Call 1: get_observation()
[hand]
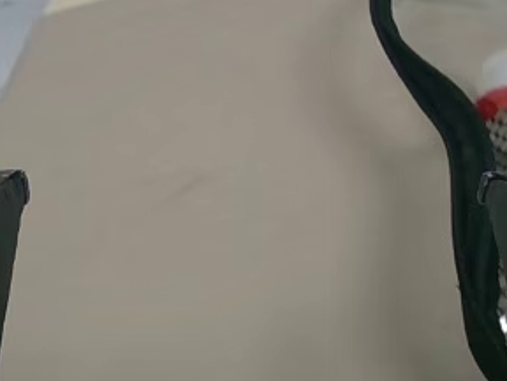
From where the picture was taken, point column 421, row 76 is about 23.3 cm away.
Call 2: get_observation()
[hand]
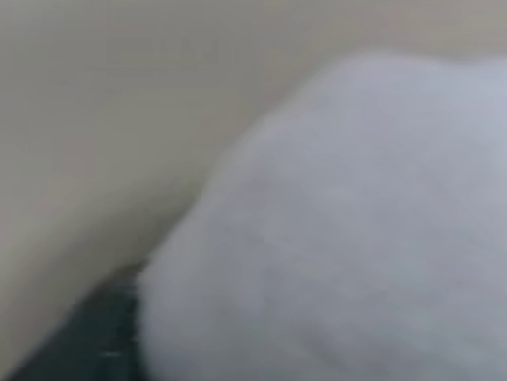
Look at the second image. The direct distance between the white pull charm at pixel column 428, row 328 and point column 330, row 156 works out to 1.8 cm.
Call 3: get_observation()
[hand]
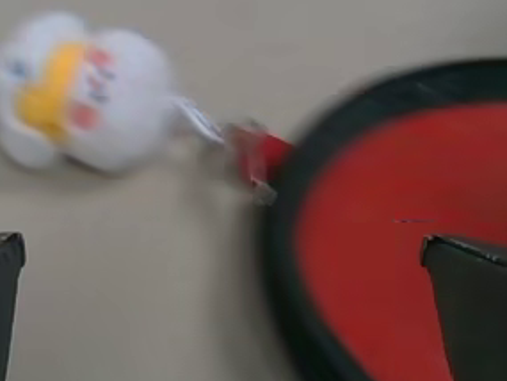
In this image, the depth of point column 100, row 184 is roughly 25.1 cm.
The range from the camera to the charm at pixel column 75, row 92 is 22.3 cm.
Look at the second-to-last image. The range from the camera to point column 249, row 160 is 7.5 cm.
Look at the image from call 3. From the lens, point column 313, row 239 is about 20.6 cm away.
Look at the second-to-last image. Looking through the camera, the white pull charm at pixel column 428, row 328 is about 6.5 cm away.
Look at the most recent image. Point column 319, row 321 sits 18.2 cm from the camera.
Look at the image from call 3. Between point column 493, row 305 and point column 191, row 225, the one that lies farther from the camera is point column 191, row 225.
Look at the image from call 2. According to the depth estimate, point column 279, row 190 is 7.2 cm from the camera.
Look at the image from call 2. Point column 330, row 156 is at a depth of 7.1 cm.
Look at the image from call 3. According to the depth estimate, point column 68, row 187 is 25.1 cm from the camera.
